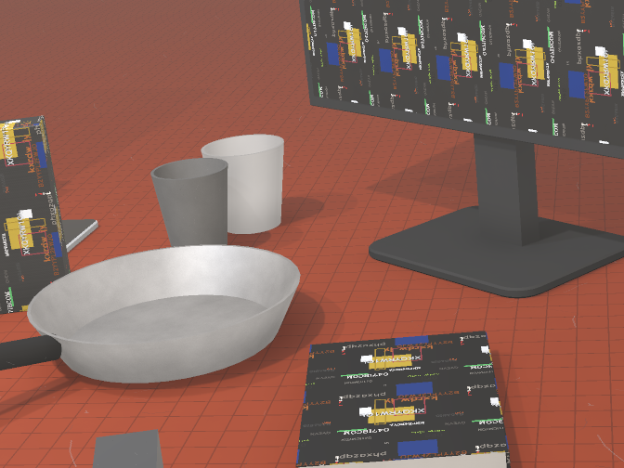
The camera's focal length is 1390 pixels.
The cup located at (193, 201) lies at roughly 1.39 m from the camera.
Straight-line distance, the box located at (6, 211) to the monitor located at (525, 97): 0.49 m.
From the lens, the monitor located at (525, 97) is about 1.26 m away.
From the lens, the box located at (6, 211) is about 1.31 m away.
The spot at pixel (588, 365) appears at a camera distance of 1.09 m.
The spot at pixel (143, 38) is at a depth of 2.78 m.
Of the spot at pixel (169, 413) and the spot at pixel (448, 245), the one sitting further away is the spot at pixel (448, 245).
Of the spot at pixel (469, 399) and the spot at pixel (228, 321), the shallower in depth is the spot at pixel (469, 399).
